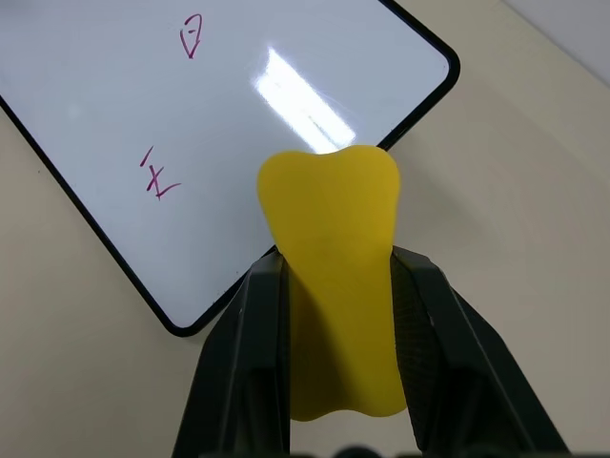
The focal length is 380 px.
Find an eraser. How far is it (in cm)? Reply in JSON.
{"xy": [334, 287], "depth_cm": 9.1}
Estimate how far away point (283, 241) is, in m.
0.094
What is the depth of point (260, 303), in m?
0.072
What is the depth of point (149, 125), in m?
0.216
